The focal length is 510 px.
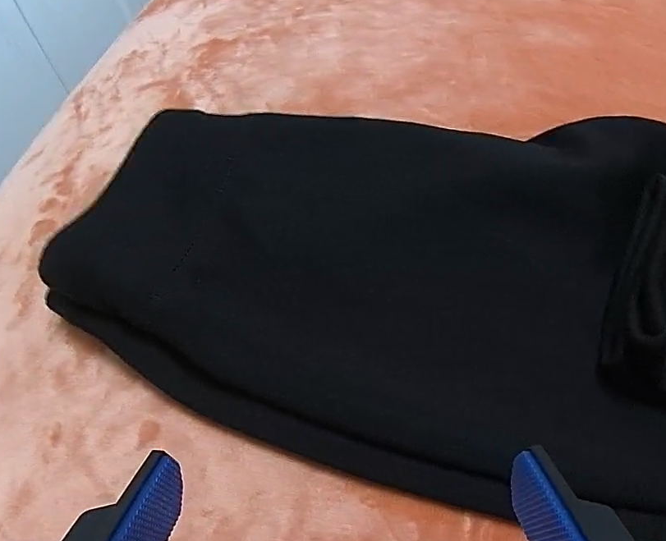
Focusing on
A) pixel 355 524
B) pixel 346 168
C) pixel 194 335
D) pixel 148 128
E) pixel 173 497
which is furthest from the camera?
pixel 148 128

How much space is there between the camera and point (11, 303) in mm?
287

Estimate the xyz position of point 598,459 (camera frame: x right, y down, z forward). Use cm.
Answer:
(10.5, 7.3, 17.1)

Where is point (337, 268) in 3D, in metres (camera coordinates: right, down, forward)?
(0.002, -0.001, 0.227)

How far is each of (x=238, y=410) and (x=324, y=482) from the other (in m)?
0.048

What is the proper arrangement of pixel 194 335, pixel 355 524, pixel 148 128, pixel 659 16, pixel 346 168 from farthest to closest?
pixel 659 16
pixel 148 128
pixel 346 168
pixel 194 335
pixel 355 524

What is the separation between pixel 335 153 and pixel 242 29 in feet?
0.867

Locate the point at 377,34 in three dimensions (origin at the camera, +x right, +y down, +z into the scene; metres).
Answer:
(0.036, -0.203, 0.400)

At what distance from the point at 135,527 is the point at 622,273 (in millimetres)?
218

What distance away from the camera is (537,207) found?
8.90 inches

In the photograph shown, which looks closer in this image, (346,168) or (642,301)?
(642,301)

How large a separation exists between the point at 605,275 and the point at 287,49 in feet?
1.033

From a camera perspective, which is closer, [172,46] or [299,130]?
[299,130]

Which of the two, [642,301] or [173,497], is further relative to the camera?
[642,301]

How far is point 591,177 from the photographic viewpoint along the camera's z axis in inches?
8.92

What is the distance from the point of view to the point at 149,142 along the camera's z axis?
0.969ft

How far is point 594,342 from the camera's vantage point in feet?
0.637

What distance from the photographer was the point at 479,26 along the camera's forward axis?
0.391 metres

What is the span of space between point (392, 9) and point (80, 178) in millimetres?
307

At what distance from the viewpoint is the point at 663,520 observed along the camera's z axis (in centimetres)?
15.5

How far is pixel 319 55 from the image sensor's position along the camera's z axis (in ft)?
1.278

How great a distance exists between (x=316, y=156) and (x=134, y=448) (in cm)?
17.1

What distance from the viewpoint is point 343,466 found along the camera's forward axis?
0.641 ft
